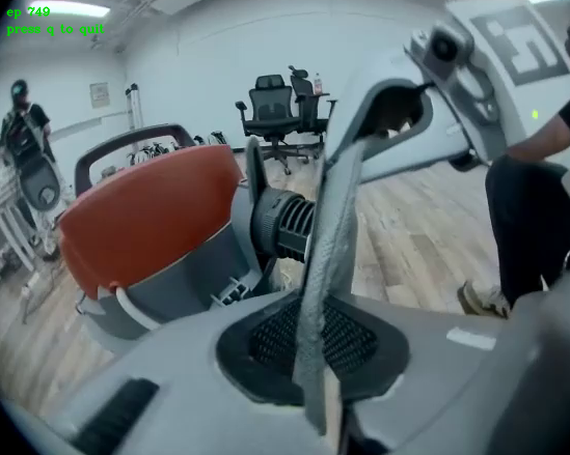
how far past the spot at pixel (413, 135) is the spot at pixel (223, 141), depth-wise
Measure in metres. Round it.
2.1 m.
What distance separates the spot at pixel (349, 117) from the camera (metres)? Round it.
0.1 m.
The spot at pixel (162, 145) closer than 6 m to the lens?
Yes.
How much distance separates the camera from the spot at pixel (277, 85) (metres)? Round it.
1.5 m.
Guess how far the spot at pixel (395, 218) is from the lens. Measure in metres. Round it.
0.7 m.
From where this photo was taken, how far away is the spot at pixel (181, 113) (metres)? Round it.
2.2 m.
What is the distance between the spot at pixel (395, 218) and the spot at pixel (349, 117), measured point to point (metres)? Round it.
0.8 m.
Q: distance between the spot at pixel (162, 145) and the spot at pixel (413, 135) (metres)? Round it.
4.0 m.
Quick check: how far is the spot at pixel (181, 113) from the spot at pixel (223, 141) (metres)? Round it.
1.2 m.
